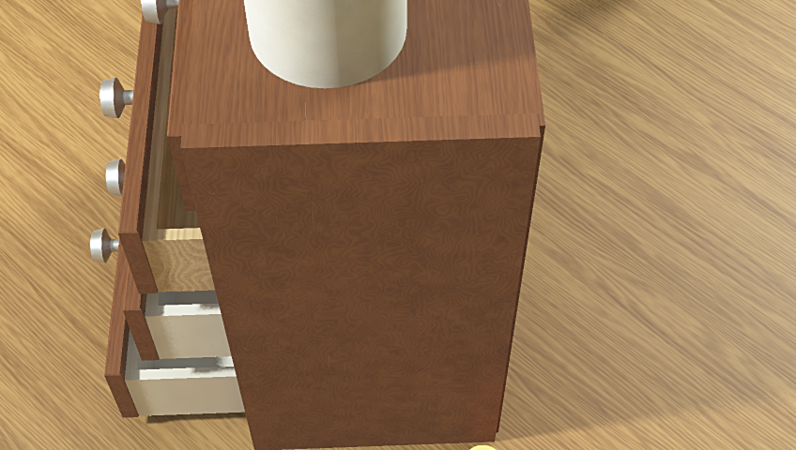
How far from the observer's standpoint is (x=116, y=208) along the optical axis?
3.456ft

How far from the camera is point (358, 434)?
0.909 metres

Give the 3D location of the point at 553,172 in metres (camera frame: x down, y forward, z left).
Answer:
(-0.046, 1.074, -0.137)

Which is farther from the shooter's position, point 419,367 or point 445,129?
point 419,367

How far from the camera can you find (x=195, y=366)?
3.105ft

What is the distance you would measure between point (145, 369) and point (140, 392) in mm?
23

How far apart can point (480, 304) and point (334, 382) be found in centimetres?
13.7

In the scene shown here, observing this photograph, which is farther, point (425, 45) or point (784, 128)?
point (784, 128)

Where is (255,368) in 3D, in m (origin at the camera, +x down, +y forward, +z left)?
(0.097, 0.817, 0.095)

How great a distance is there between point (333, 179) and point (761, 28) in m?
0.671

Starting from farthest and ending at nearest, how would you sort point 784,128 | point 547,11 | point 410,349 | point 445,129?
point 547,11
point 784,128
point 410,349
point 445,129

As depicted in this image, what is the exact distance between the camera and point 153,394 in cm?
89.7

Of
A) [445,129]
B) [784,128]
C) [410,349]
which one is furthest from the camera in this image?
[784,128]

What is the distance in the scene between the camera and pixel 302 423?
0.889m

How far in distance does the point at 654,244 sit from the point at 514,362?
0.167 m

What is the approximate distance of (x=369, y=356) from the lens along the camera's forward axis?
31.84 inches

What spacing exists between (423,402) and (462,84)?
304 millimetres

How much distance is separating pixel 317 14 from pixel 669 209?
53.9 centimetres

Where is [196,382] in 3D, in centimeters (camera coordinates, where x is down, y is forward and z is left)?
(11.5, 88.5, 14.6)

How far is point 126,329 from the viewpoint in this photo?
34.99 inches

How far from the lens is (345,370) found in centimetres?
82.4

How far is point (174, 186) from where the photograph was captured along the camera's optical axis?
80.5 cm

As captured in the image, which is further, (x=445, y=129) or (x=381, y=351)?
(x=381, y=351)
